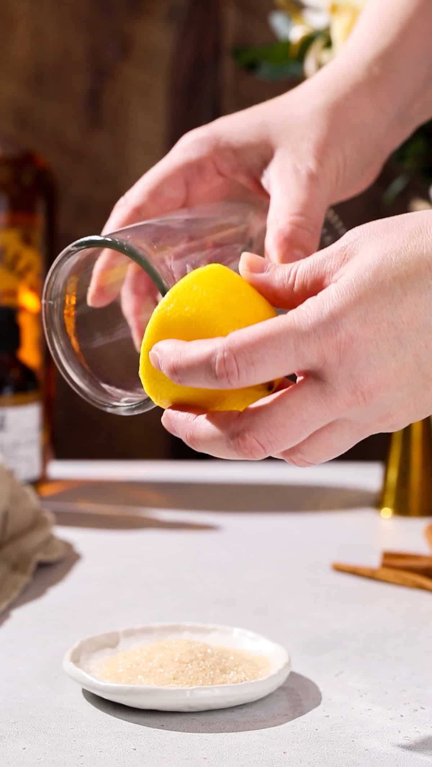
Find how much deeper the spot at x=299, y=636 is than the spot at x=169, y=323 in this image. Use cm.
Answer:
around 8.3 cm
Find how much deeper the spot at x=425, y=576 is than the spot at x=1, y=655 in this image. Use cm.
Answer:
around 10.3 cm
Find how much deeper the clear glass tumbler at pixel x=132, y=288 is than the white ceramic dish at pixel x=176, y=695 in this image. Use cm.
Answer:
around 10.3 cm
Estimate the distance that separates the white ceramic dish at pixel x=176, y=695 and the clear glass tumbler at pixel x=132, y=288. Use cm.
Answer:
around 20.2 cm
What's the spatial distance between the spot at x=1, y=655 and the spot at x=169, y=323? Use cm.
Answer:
around 17.7 cm
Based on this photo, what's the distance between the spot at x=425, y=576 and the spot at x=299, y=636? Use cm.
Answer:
around 10.5 cm
